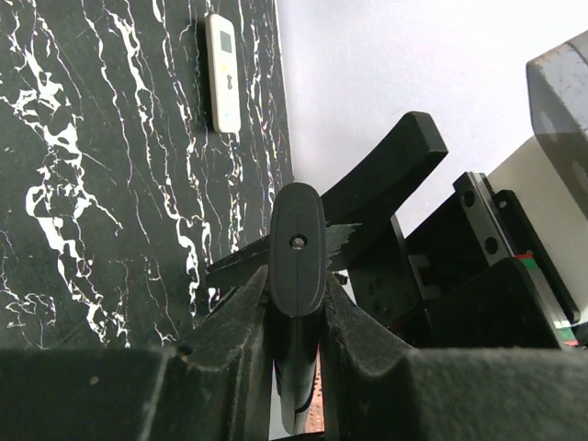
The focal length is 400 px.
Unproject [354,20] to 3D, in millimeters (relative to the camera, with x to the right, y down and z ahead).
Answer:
(109, -359, 711)

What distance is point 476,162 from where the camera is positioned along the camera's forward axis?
732 millimetres

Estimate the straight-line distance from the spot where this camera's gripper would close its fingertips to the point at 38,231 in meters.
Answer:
0.21

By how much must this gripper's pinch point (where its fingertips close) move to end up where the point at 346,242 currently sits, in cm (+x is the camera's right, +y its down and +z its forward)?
(2.4, -0.9, 3.5)

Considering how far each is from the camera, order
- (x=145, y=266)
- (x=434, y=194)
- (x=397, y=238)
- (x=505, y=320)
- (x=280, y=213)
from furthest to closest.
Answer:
(x=434, y=194), (x=145, y=266), (x=397, y=238), (x=505, y=320), (x=280, y=213)

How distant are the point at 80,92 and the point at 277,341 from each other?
28.4 cm

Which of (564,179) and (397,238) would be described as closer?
(564,179)

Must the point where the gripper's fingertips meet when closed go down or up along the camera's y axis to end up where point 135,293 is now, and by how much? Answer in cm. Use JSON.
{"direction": "down", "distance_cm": 4.8}

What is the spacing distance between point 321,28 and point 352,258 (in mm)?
650

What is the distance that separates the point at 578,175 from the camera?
0.11m

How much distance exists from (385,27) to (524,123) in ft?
0.97

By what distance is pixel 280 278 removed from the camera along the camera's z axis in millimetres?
96

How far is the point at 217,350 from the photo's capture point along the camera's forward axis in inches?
2.89

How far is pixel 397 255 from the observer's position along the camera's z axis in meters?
0.18

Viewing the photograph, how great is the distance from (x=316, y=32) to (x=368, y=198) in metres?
0.68

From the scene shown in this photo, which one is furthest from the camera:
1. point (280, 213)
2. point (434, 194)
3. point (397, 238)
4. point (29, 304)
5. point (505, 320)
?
point (434, 194)

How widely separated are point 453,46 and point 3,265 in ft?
2.30

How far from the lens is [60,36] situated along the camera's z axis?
0.29 m

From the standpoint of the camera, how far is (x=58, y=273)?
289 mm

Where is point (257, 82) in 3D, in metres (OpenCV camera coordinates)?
(-0.056, -0.213, 0.615)

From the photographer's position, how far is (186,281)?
17.54 inches

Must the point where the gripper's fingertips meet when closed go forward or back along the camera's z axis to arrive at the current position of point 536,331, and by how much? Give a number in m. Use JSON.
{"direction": "back", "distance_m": 0.031}

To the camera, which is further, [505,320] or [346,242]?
[346,242]

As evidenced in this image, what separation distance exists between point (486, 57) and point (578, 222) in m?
0.65

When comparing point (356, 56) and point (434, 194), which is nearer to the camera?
point (356, 56)

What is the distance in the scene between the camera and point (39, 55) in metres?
0.27

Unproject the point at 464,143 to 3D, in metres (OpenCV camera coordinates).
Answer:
(0.315, -0.141, 0.726)
